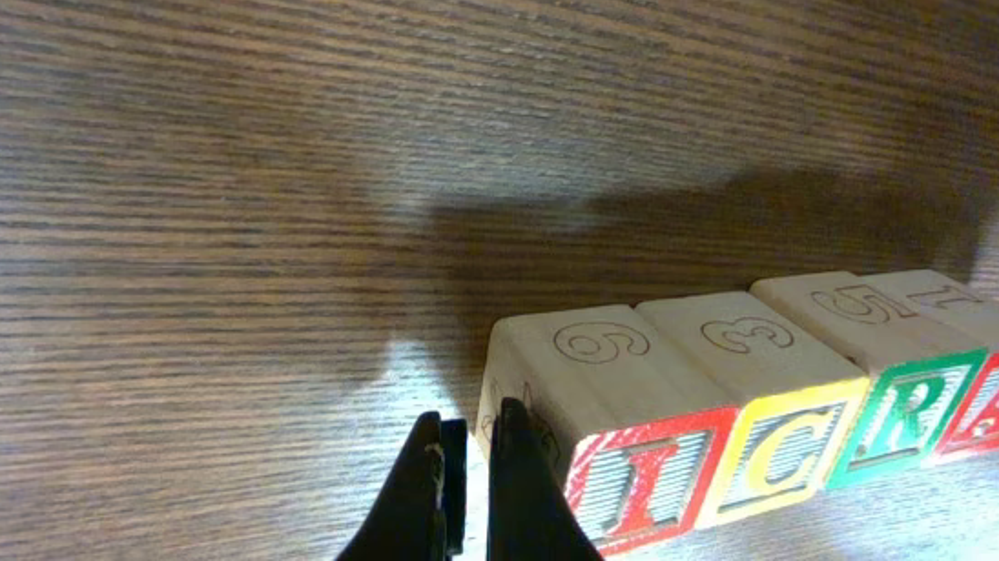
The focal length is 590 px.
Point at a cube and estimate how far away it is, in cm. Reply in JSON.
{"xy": [795, 387], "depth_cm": 9.5}
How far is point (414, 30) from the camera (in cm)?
8.1
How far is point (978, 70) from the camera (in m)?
0.122
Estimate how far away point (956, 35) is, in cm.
11.6
